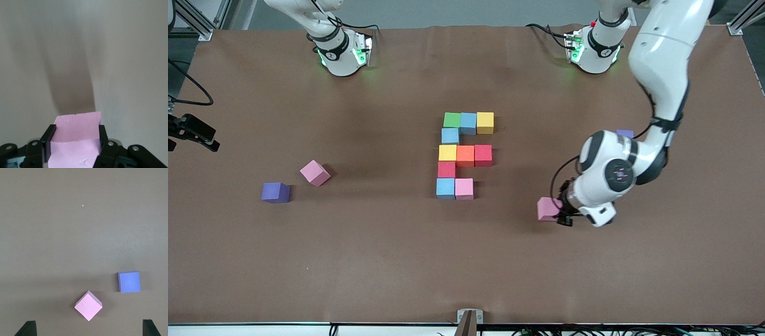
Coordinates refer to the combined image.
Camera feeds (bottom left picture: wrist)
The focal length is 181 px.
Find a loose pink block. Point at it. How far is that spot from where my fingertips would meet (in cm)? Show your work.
Where the fingertips would meet: at (89, 323), depth ≈ 16.4 cm
Loose pink block: at (89, 305), depth ≈ 54.6 cm
Forward = object depth − fingertip depth = 54.6 − 16.4 = 38.2 cm
Right of the fingertips ≈ -2.7 cm
Down from the fingertips ≈ 8.7 cm
Total distance = √(forward² + right² + down²) = √(38.2² + (-2.7)² + 8.7²) = 39.3 cm
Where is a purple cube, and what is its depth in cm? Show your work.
Pixel: (129, 282)
Opposite edges: (118, 282), (140, 281)
Apparent span = √((140 − 118)² + (282 − 281)²) = 22 px
Physical span ≈ 6.6 cm
Distance = focal length × physical span / apparent span = 181 × 6.6 / 22 = 54.3 cm
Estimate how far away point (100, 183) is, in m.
0.604
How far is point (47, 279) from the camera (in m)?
0.601
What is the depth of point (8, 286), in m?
0.599
